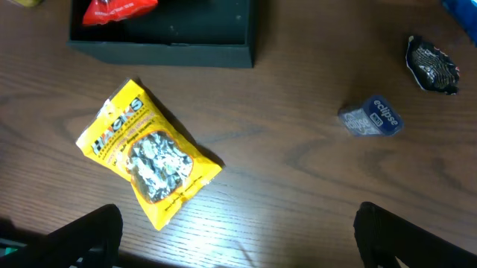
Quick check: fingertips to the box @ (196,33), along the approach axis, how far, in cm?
27.1
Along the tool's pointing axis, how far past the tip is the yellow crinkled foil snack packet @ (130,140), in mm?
192
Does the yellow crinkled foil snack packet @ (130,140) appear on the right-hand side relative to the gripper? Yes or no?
no
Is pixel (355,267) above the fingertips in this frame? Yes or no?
no
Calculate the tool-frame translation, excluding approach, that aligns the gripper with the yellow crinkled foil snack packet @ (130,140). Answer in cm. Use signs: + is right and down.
[-13.1, 6.0]
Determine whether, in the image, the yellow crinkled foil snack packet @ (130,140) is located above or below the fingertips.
above
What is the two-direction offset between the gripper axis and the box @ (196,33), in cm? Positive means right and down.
[-5.4, -5.9]
